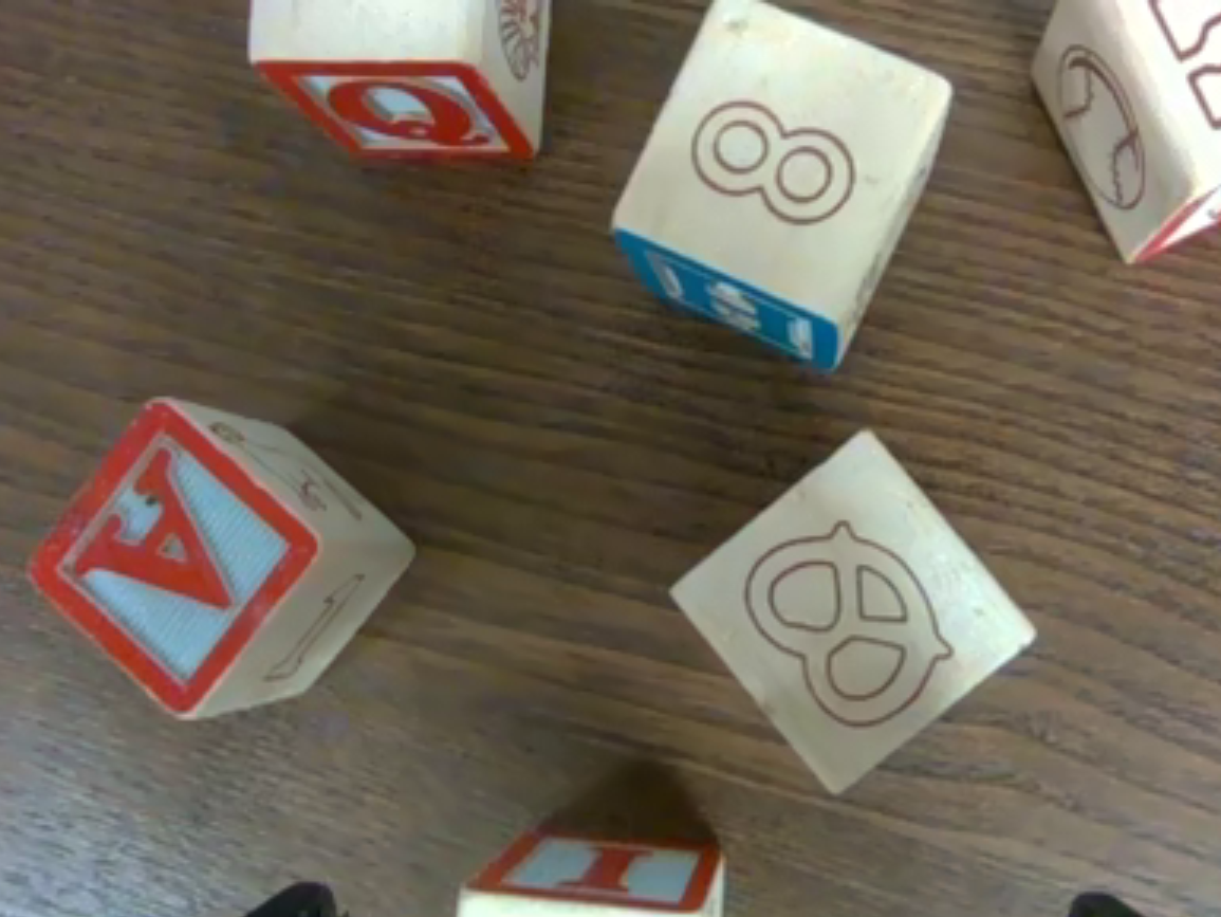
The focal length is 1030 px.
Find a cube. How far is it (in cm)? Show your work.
Location: (778, 179)
Endpoints: (656, 120), (898, 232)
Span in pixels = √((898 − 656)² + (232 − 120)²) = 267 px
True span ≈ 3.2 cm
Distance from the camera = focal length × true span / span in pixels = 1030 × 3.2 / 267 = 12.3 cm
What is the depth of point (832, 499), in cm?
11.8
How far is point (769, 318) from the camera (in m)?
0.133
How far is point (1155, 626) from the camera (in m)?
0.145
